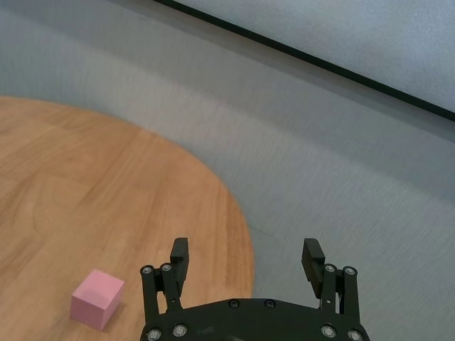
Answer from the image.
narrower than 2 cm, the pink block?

nope

